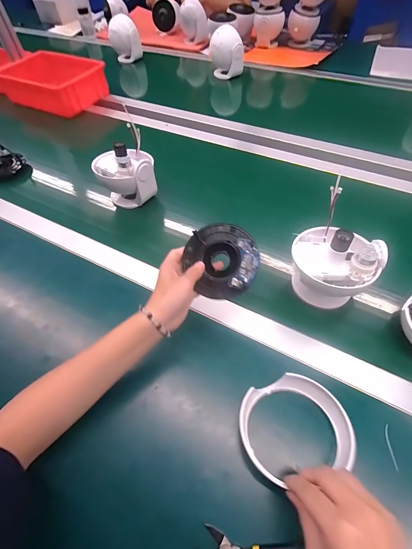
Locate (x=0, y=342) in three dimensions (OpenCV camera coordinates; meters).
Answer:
(-0.307, 0.101, 0.413)

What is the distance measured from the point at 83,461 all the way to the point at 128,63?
127.4cm

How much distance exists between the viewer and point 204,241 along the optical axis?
38.2 cm

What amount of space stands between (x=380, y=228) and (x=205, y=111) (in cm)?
109.2

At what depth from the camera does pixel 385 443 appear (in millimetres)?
323

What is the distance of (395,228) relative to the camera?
82.1cm

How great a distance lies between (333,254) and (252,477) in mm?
299

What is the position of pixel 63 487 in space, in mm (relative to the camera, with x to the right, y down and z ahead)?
(-145, 216, 280)

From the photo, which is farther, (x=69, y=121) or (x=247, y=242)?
(x=69, y=121)

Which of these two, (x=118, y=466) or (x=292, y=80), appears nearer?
(x=118, y=466)

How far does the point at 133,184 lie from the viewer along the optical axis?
1.724 feet

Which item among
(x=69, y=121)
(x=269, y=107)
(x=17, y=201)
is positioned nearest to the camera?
(x=17, y=201)

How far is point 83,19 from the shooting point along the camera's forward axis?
1.169 m

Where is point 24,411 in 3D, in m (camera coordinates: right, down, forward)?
(-0.187, 0.140, 0.284)

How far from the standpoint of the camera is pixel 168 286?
332 mm

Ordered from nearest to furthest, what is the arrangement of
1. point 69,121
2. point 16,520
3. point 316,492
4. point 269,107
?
1. point 316,492
2. point 16,520
3. point 69,121
4. point 269,107

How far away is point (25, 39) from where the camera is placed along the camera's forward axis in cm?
126.8

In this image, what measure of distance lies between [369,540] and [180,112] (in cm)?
113.8

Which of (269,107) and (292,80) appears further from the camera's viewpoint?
(269,107)

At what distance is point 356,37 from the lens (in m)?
1.830

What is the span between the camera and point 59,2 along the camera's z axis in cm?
129.0

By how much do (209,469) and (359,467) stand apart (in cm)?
17.4
